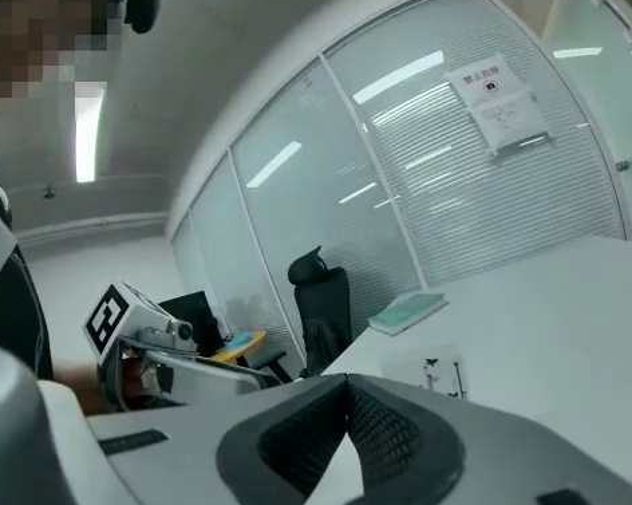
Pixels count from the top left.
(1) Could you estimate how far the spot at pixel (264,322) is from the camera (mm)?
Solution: 1773mm
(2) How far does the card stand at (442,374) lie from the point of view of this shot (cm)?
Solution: 15.8cm
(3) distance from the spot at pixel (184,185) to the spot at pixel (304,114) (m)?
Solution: 2.030m
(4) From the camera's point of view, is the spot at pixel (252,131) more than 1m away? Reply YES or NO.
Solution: YES
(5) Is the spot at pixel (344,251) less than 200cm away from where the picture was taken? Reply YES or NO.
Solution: YES
